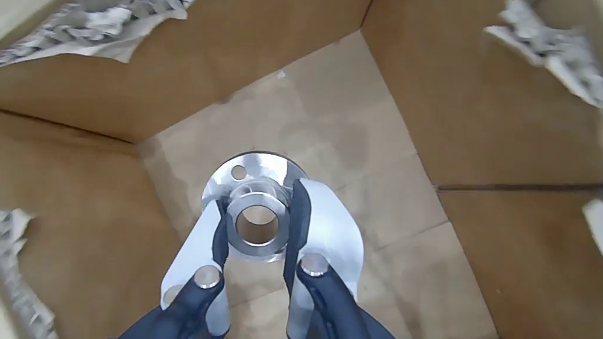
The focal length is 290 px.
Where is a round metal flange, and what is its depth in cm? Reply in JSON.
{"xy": [252, 181], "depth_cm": 12.5}
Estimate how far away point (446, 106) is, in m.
0.167
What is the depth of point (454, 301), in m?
0.238
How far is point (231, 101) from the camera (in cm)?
25.3
